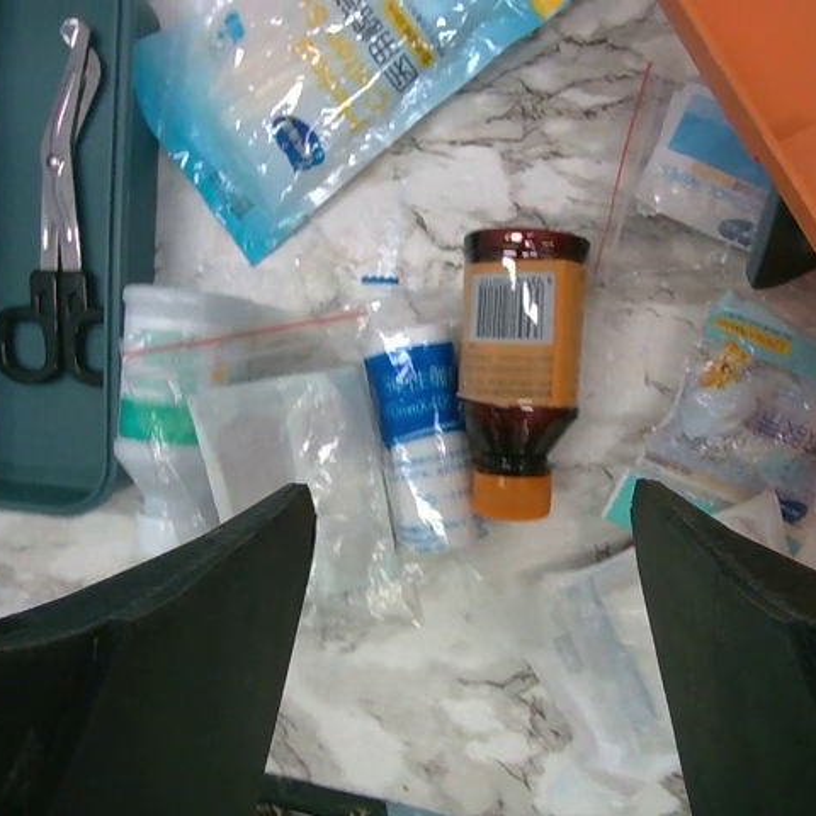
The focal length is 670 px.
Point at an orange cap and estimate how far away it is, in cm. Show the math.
Pixel: (502, 497)
Edge pixels: (473, 495), (551, 499)
Span in pixels = √((551 - 473)² + (499 - 495)²) = 78 px
Actual span ≈ 2.8 cm
Depth = focal length · actual span / span in pixels = 670 · 2.8 / 78 = 24.1 cm
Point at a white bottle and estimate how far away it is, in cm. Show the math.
Pixel: (408, 357)
Edge pixels: (405, 322), (436, 553)
Span in pixels = √((436 - 405)² + (553 - 322)²) = 233 px
Actual span ≈ 8.5 cm
Depth = focal length · actual span / span in pixels = 670 · 8.5 / 233 = 24.4 cm
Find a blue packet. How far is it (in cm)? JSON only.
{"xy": [272, 97], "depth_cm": 25.3}
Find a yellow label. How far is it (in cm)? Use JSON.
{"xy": [412, 41], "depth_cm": 24.1}
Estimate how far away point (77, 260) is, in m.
0.273
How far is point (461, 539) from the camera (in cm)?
24.5
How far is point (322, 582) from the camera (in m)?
0.264
